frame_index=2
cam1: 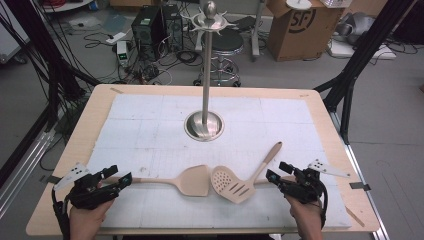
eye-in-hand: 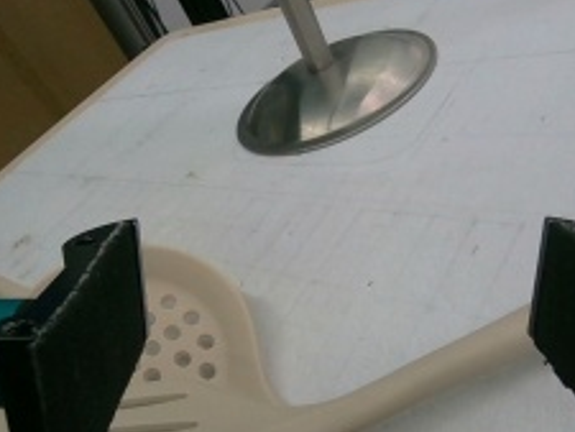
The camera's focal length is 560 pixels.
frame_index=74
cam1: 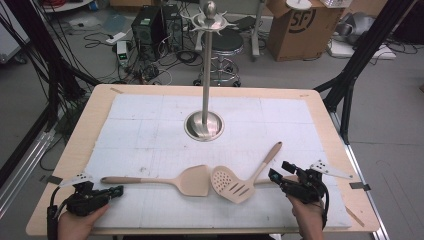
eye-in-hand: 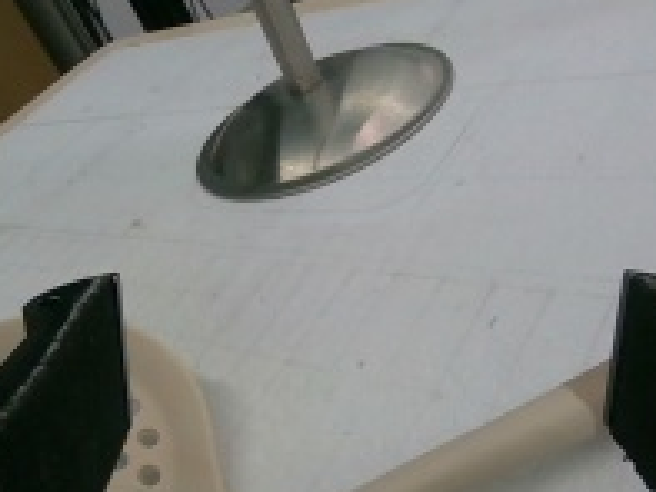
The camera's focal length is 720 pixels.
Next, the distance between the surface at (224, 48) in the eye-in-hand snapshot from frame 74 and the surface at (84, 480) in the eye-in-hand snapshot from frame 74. 521 mm.
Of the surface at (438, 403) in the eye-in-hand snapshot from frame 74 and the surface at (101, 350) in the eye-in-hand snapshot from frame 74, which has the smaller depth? The surface at (101, 350) in the eye-in-hand snapshot from frame 74.
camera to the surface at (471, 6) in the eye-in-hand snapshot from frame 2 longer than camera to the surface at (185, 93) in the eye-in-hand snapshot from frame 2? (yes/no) No.
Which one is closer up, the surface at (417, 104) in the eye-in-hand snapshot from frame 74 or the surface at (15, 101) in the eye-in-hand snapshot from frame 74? The surface at (417, 104) in the eye-in-hand snapshot from frame 74.
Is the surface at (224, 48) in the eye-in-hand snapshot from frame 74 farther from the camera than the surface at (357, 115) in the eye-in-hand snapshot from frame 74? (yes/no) Yes.
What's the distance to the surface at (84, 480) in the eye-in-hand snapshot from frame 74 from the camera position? 83 mm.
